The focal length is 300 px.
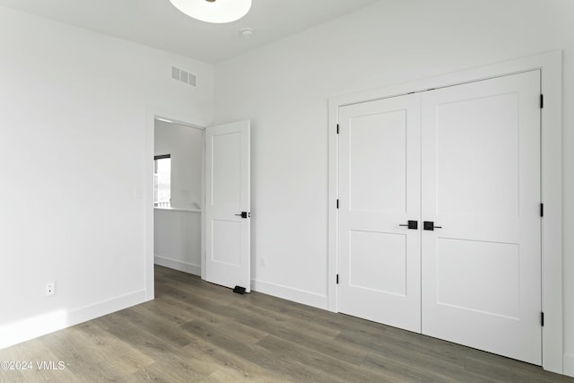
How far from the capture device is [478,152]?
2.36m

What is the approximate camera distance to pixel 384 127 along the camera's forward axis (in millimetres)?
2783

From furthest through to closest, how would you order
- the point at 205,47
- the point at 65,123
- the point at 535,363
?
the point at 205,47 → the point at 65,123 → the point at 535,363

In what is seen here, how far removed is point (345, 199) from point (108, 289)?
2.64 metres

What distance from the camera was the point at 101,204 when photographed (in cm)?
310

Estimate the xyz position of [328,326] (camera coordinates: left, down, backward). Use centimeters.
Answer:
(-38, 124, -276)

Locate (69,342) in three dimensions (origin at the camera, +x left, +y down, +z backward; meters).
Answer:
(1.82, 1.26, -2.50)

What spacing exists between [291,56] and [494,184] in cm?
240

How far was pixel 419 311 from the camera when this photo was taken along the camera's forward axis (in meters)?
2.61

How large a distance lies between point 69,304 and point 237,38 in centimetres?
324

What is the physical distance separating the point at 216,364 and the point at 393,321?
1587 mm

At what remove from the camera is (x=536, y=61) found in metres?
2.12

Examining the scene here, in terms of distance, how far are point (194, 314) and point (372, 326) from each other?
1.75m

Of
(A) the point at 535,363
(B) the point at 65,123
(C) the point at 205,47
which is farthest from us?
(C) the point at 205,47

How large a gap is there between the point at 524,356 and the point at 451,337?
0.47 metres

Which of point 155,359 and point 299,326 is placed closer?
point 155,359

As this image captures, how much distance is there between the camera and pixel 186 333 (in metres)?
2.63

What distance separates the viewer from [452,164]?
246 cm

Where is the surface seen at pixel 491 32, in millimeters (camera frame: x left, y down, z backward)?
(-1568, -1220, -2301)

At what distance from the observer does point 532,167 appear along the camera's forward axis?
2.15m

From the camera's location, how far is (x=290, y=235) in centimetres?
343

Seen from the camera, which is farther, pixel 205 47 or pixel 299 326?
pixel 205 47
